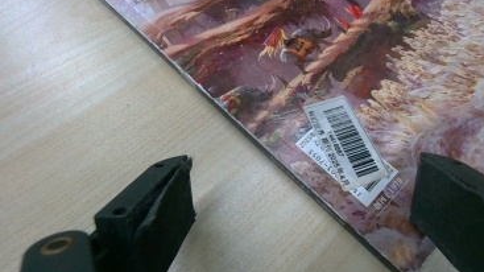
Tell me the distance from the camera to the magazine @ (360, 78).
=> 12.9 centimeters.
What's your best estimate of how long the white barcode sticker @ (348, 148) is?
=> 3.8 centimeters.
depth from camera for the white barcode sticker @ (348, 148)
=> 11.2 centimeters.
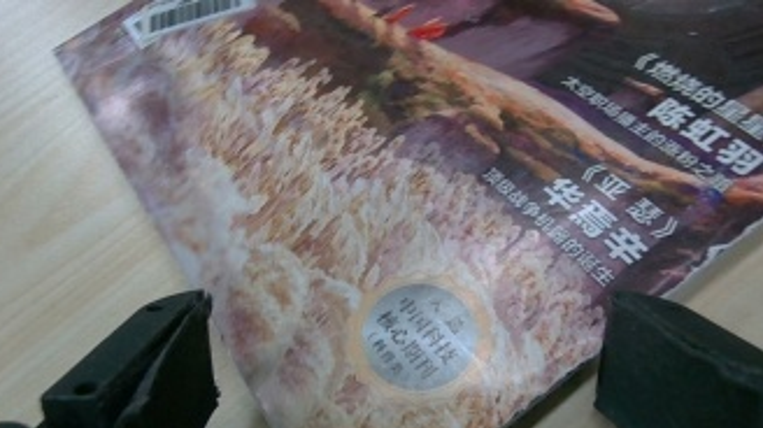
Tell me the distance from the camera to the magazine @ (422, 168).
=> 11.1 centimeters.
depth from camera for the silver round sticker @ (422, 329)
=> 9.5 centimeters.
